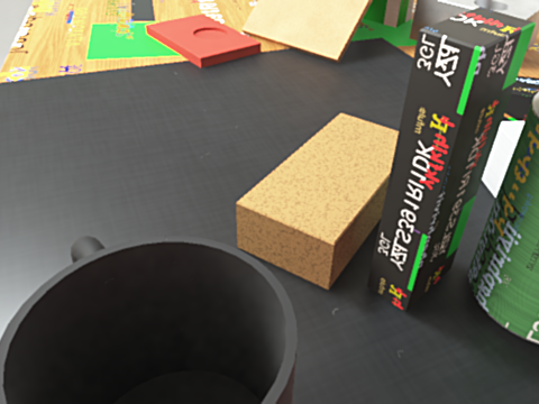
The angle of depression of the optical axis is 38 degrees.
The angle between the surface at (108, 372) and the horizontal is 90 degrees.
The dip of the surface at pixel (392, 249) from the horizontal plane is 90 degrees.
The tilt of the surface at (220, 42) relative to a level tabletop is 5 degrees.
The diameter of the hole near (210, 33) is 1.4 inches.
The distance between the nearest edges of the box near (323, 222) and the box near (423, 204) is 0.6 inches.
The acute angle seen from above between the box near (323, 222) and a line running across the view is 57 degrees.
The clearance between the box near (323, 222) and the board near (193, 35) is 7.3 inches.
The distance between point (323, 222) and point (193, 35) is 13.4 inches.
